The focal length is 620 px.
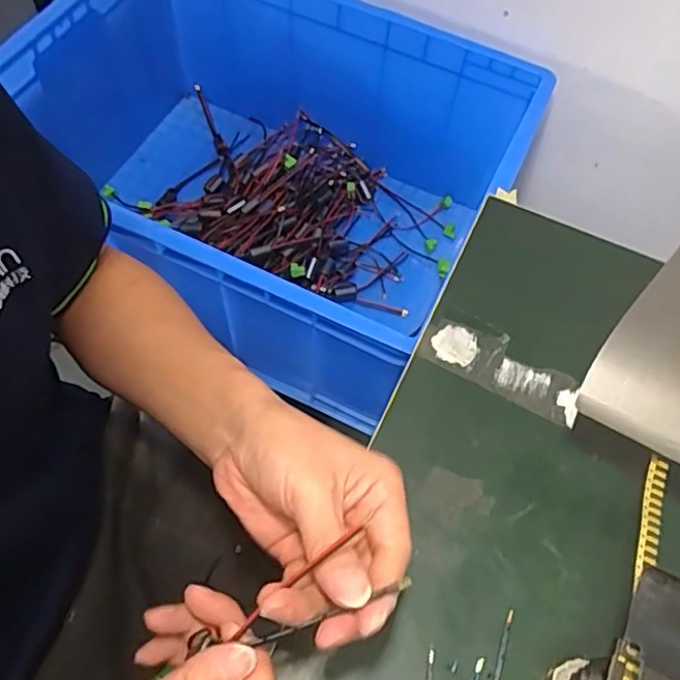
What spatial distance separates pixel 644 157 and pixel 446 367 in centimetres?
49.0

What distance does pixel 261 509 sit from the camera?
1.158 ft

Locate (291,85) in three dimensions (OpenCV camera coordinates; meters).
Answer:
(-0.067, -0.350, 0.863)

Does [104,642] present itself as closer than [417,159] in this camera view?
Yes

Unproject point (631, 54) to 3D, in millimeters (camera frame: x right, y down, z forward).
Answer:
(324, -317, 688)

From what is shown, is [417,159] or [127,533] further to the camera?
[417,159]

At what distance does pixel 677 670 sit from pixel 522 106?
619 mm

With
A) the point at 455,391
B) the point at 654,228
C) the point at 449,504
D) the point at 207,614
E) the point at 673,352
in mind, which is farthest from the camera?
the point at 654,228

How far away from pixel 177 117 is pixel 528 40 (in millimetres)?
504

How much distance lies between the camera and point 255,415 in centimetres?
35.2

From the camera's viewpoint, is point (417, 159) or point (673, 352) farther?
point (417, 159)

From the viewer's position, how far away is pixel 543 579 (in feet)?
1.311

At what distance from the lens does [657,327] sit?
359mm

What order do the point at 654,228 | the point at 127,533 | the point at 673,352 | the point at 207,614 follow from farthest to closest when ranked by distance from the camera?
the point at 654,228
the point at 127,533
the point at 673,352
the point at 207,614

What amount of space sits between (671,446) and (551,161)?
573 millimetres

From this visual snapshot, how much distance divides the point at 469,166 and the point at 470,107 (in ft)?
0.289

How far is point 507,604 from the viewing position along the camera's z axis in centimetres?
38.9

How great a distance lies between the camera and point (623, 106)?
0.740 meters

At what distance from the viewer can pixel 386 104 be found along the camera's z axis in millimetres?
819

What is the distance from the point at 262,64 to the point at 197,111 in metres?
0.137

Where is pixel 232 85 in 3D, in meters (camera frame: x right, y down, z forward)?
(-0.156, -0.369, 0.911)

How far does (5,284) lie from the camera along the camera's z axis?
34.0 centimetres

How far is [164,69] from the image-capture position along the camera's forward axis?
898 millimetres
